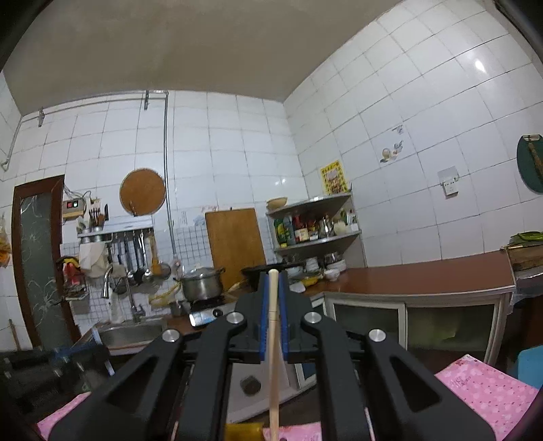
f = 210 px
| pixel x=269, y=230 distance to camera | 1.8 meters. |
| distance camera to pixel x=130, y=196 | 1.3 meters. |
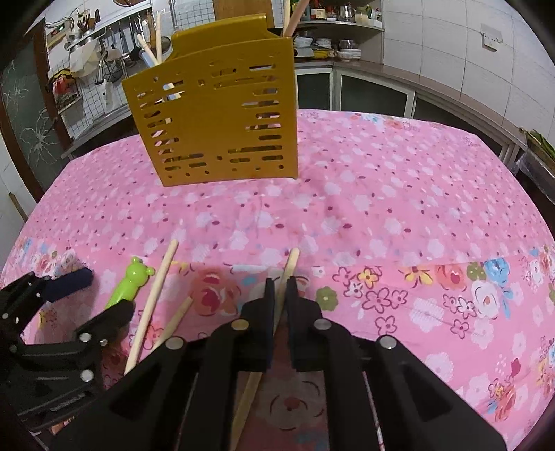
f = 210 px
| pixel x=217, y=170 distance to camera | 0.2 meters. |
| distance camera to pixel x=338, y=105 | 1.1 meters. |
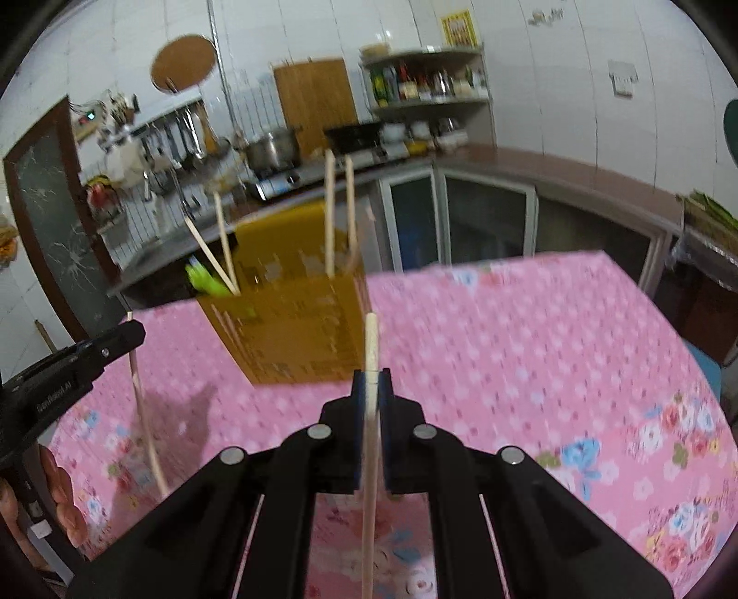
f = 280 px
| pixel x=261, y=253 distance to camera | 0.3 meters. |
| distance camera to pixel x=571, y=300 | 0.3 meters. |
